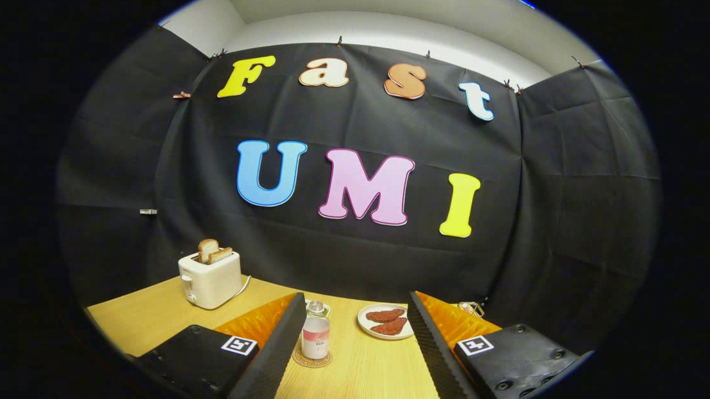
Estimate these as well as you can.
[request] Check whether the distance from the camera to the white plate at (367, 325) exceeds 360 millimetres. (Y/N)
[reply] Y
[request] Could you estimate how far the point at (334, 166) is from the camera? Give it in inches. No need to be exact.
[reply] It's 32 inches away.
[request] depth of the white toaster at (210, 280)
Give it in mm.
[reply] Close to 454 millimetres.
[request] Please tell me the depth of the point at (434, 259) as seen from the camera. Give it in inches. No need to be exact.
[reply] Roughly 31 inches from the viewpoint.
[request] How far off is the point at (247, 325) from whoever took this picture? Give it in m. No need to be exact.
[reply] It's 0.09 metres away.
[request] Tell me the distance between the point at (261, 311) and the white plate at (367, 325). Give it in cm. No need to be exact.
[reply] ~54 centimetres
